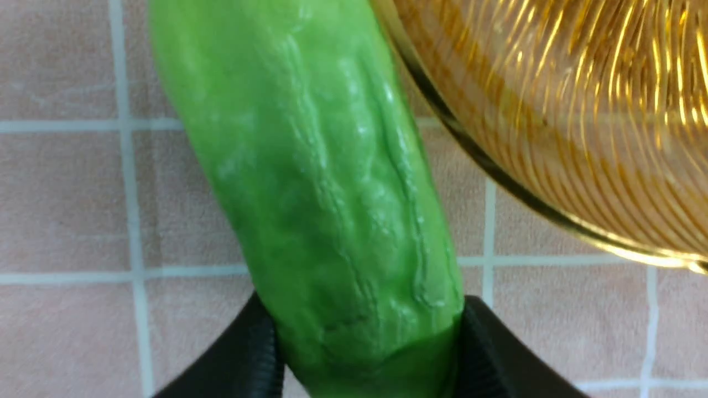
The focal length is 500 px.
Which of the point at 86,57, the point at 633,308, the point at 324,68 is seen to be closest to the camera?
the point at 324,68

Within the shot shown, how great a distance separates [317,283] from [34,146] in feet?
0.29

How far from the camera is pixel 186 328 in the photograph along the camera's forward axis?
13.8 cm

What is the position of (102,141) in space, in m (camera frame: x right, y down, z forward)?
(-0.065, -0.016, 0.128)

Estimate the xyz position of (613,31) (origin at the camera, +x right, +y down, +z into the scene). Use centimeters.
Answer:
(6.6, -4.5, 13.0)

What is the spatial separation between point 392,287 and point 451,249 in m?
0.02

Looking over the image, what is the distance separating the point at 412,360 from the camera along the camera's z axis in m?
0.09

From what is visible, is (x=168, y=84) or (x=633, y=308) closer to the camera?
(x=168, y=84)

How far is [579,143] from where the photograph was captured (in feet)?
0.43

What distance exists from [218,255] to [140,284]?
0.072 feet

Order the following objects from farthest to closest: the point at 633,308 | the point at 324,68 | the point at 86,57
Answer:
the point at 633,308 > the point at 86,57 > the point at 324,68

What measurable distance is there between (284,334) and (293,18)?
5.7 centimetres

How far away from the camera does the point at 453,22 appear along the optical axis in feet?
0.41

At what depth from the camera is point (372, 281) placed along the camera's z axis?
8.9 cm

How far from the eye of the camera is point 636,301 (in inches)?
5.77

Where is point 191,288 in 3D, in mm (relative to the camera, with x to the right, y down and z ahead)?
(-45, 23, 136)

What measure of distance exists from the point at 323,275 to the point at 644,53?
10.5 cm

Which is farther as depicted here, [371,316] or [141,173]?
[141,173]

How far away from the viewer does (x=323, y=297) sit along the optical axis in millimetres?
90

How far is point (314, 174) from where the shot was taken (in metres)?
0.09

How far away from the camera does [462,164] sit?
5.38 inches

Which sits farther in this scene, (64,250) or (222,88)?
(64,250)

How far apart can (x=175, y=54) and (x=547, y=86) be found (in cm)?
9.2
